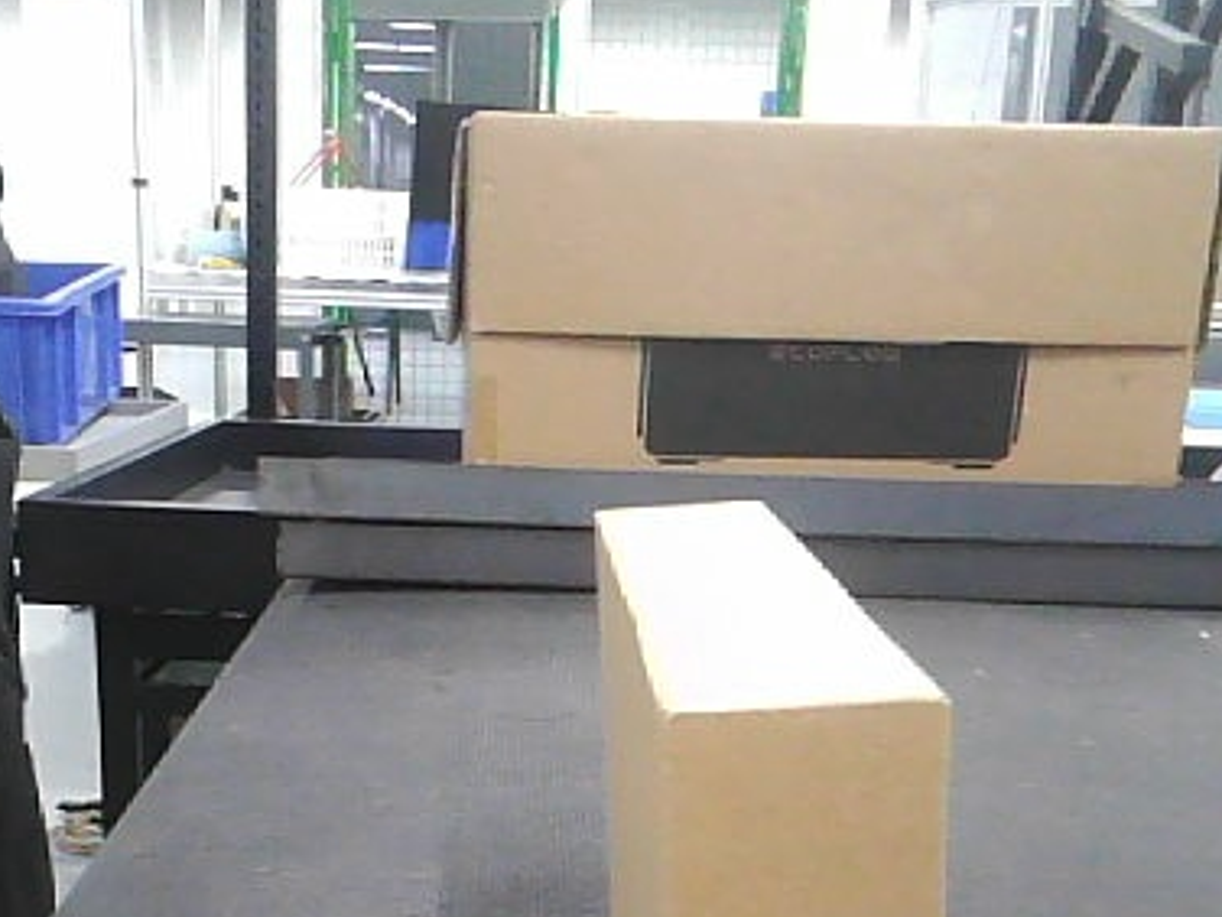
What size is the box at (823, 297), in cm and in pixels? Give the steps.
Real size ≈ 46.9 cm
Opposite edges: (456, 289), (1203, 306)
Size in the image = √((1203 - 456)² + (306 - 289)²) = 747 px
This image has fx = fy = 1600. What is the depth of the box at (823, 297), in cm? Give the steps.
Distance = focal length × real size / size in the image = 1600 × 46.9 / 747 = 100.5 cm
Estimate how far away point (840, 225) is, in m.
1.00
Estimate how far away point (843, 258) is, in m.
1.01
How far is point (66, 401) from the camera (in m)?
1.74
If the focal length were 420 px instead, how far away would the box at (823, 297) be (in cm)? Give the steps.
Distance = focal length × real size / size in the image = 420 × 46.9 / 747 = 26.4 cm
